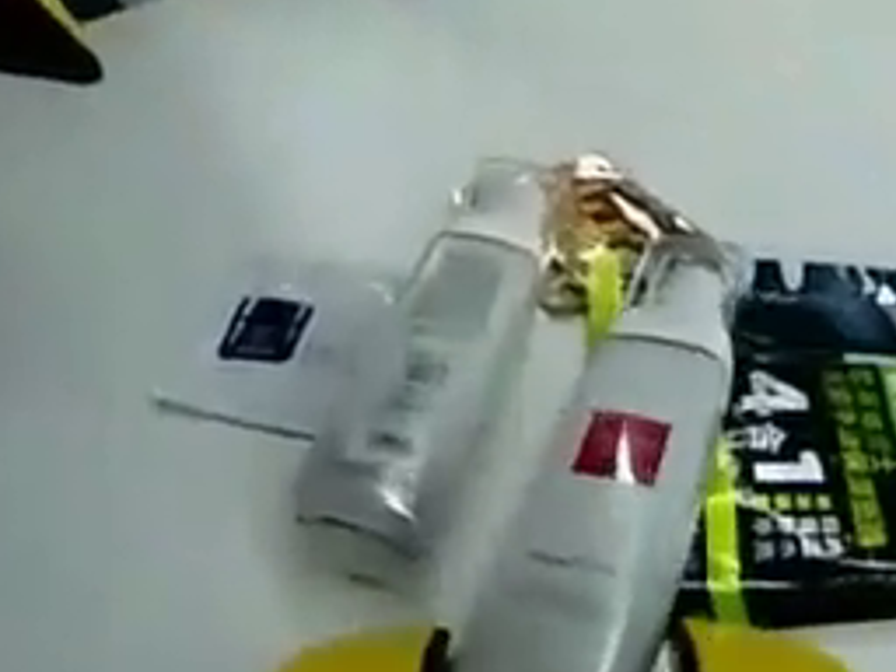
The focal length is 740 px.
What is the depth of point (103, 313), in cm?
19.1
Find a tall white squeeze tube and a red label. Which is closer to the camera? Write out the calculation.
Tall white squeeze tube: at (561, 635), depth ≈ 10.1 cm
Red label: at (624, 446), depth ≈ 13.0 cm
Depths: 10.1 < 13.0
Answer: tall white squeeze tube
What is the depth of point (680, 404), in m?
0.139
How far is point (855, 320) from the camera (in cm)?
19.9
